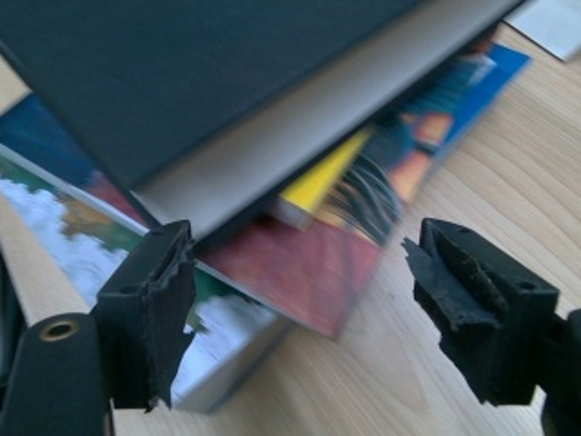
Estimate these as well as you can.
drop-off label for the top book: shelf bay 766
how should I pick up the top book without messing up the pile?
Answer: Grip it firmly with the covers held shut and lift it slowly straight up so the things below don't slide.
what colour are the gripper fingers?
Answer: The gripper fingers are black.
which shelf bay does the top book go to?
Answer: The top book goes to shelf bay 766.
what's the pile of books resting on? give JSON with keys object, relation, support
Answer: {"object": "pile of books", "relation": "on", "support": "wooden table"}
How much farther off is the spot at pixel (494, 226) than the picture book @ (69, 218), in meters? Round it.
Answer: 0.04
